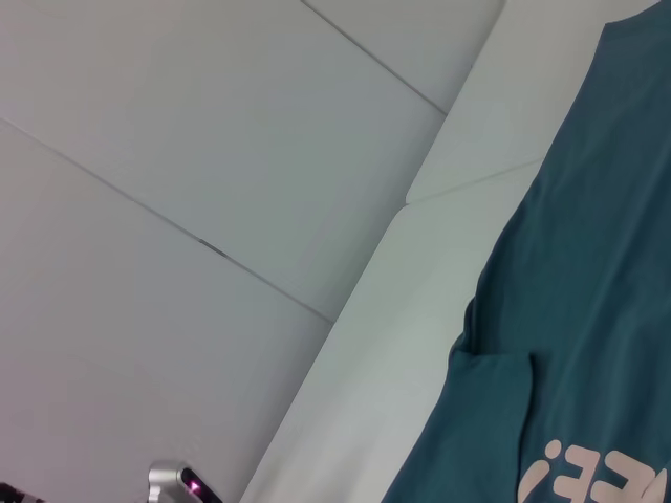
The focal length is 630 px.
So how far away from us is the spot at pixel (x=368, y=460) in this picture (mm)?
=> Maybe 627 millimeters.
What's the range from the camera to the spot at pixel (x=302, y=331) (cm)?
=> The spot at pixel (x=302, y=331) sits about 97.6 centimeters away.
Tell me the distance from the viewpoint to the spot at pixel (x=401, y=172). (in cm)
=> Somewhere near 104.0 centimeters.
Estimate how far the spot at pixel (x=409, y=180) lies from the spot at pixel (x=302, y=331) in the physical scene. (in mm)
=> Roughly 304 millimeters.
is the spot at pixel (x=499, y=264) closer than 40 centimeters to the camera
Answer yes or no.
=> No.
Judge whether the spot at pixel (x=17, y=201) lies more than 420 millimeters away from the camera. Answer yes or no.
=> Yes.
